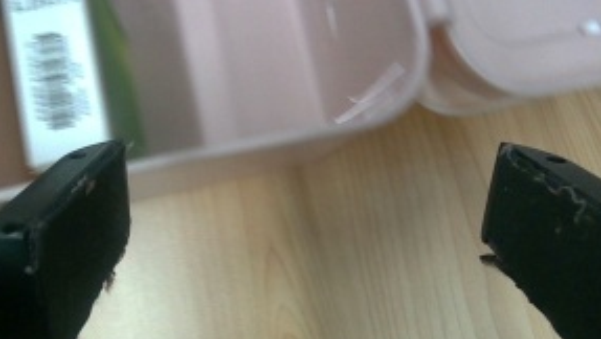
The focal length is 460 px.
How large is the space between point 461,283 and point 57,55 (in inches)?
9.12

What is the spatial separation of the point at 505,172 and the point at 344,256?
0.566 feet

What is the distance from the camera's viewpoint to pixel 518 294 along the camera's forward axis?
0.878 feet

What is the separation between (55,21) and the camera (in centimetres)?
15.6

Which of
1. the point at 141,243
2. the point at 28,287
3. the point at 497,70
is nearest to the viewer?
the point at 28,287

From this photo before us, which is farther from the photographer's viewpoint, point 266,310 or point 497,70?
point 266,310

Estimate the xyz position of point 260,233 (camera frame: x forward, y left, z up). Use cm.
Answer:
(25.2, 2.2, -3.5)

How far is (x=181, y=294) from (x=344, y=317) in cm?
8.9

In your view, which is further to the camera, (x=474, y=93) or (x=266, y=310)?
(x=266, y=310)

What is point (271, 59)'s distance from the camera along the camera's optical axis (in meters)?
0.263

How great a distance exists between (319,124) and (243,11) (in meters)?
0.081

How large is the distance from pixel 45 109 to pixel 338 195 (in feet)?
0.521

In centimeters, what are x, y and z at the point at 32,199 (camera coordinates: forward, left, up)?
(6.8, 4.2, -0.5)

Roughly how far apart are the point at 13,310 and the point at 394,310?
22.3 centimetres

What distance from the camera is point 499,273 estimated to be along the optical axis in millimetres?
267

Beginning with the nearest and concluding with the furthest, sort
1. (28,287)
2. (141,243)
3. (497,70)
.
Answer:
(28,287), (497,70), (141,243)

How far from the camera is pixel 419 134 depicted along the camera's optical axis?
27.0cm

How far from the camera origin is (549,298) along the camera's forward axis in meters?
0.083

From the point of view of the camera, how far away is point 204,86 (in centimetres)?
25.6

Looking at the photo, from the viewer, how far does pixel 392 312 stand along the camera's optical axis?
25.7 centimetres

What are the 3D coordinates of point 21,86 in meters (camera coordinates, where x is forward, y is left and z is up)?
(0.152, 0.099, 0.029)

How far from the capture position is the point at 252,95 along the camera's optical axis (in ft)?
0.850
